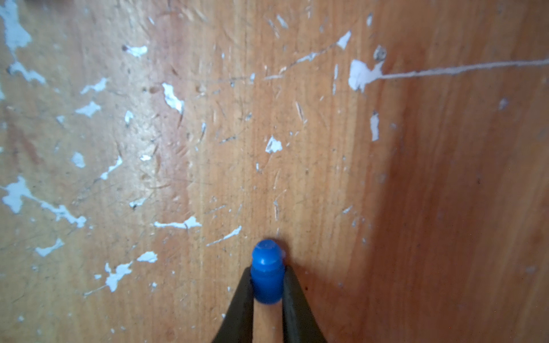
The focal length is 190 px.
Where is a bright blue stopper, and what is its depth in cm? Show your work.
Pixel: (267, 272)
Edge pixels: (250, 270), (284, 273)
Size in pixels = √((284 − 250)² + (273 − 270)²) = 34 px
Physical size ≈ 1.5 cm
Depth = focal length × physical size ÷ size in pixels = 190 × 1.5 ÷ 34 = 8.4 cm
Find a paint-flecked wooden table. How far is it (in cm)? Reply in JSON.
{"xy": [326, 148], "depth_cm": 8.5}
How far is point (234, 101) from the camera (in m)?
0.080
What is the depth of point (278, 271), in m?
0.085
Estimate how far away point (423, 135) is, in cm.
8.4
